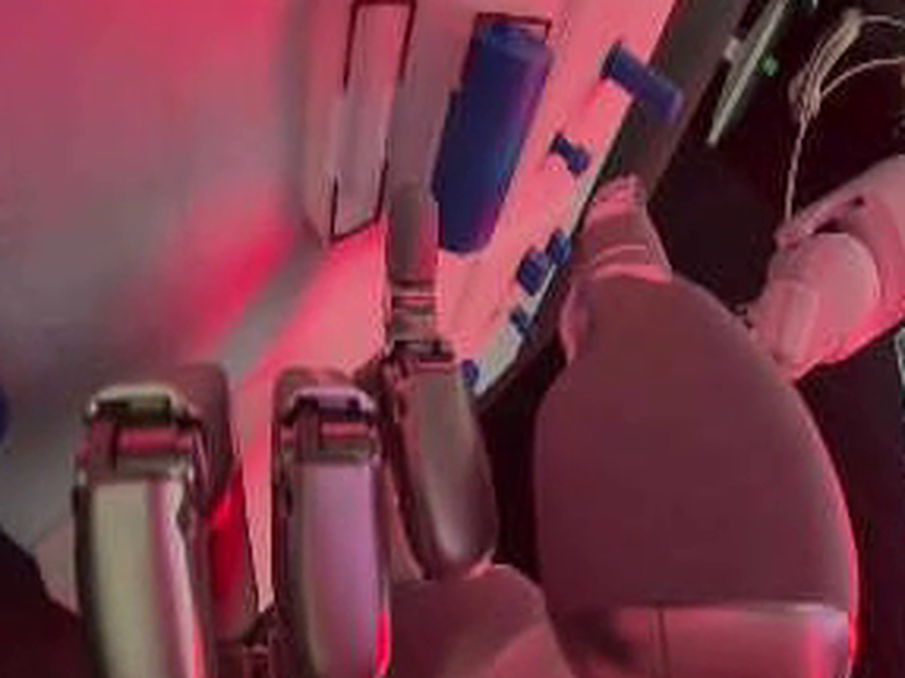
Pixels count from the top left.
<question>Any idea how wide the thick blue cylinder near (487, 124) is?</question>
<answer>2.3 cm.</answer>
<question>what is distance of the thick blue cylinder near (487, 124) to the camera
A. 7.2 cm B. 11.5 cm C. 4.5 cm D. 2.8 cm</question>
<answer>B.</answer>
